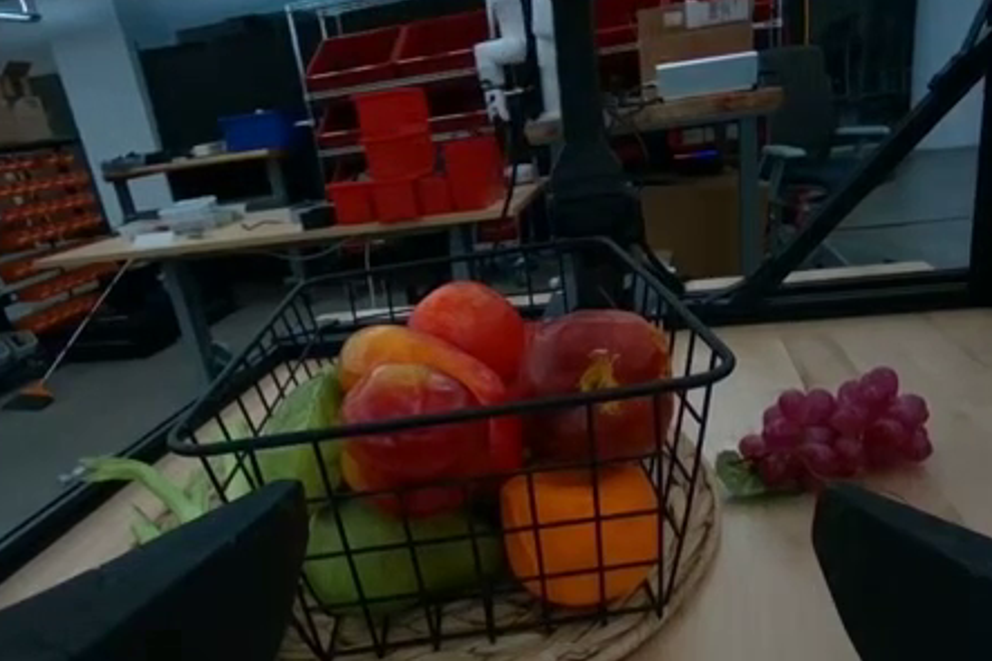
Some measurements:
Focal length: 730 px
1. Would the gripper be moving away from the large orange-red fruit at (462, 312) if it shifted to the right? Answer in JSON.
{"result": true}
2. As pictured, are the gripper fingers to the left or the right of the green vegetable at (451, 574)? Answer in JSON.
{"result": "right"}
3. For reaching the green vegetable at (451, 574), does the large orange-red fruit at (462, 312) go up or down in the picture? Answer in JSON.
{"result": "down"}
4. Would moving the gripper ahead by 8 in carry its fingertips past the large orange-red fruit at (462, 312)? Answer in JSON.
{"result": false}
